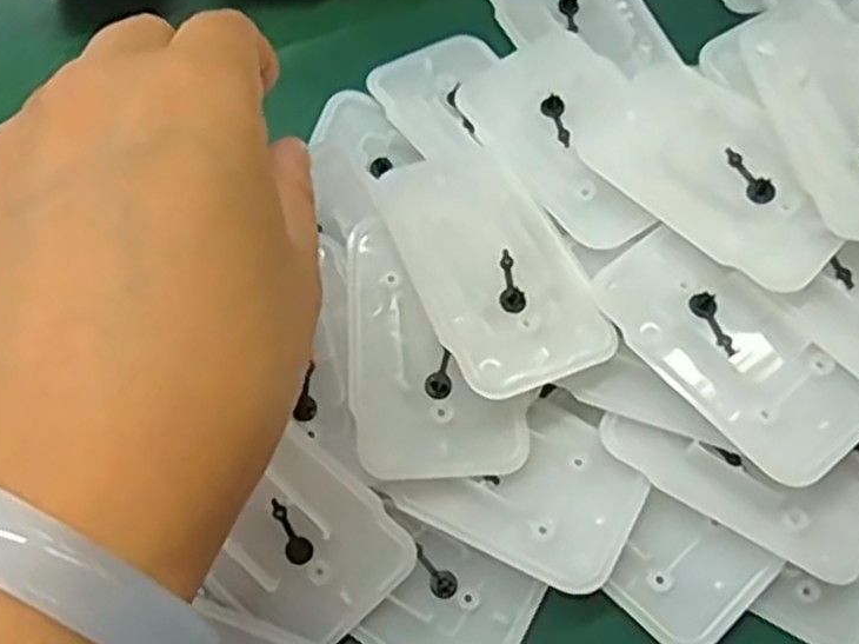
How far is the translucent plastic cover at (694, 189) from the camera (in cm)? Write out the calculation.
Endpoints: (616, 92), (832, 257)
True size: about 7.0 cm
Size in pixels = sqrt((832 - 616)^2 + (257 - 92)^2) = 272 px
Focal length: about 920 px
Depth = focal length * true size / size in pixels = 920 * 7.0 / 272 = 23.7 cm
